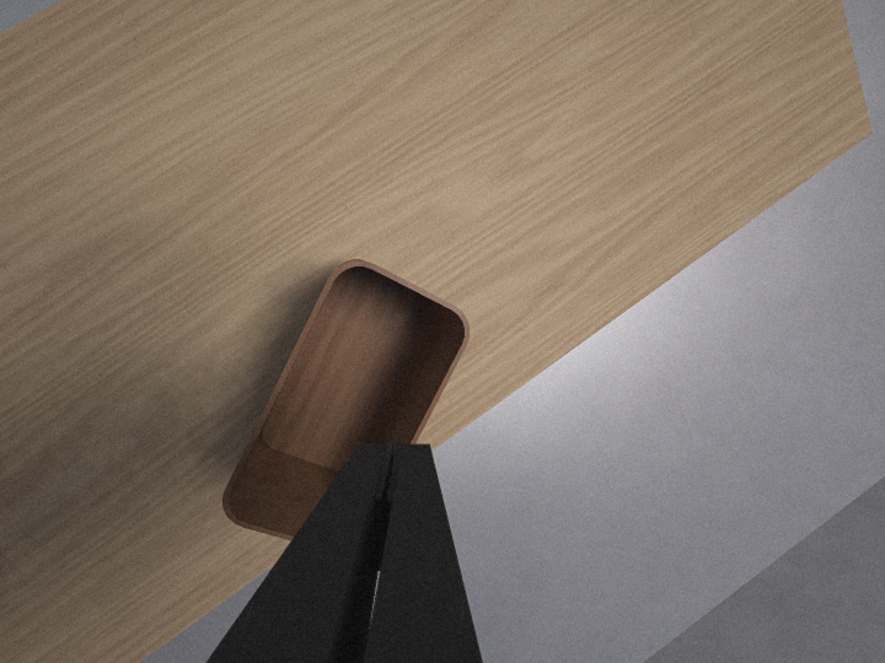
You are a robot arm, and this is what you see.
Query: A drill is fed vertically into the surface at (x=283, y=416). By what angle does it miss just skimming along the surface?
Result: About 90°
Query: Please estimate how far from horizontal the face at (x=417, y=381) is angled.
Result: About 90°
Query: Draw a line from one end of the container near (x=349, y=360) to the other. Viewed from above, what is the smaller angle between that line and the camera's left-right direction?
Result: About 62°
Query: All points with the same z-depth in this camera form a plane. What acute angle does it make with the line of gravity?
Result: About 73°
